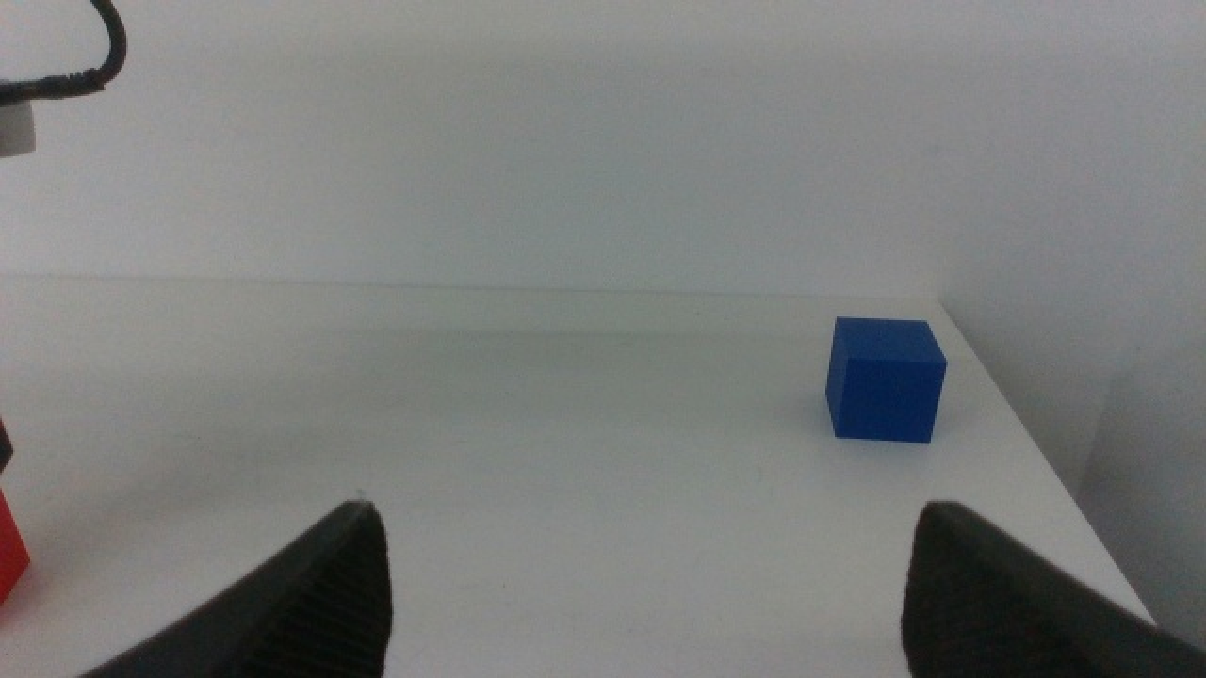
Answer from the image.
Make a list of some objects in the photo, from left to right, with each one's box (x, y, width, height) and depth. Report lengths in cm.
- red object: [0, 492, 30, 111]; 36.0 cm
- blue cube: [825, 316, 121, 127]; 45.6 cm

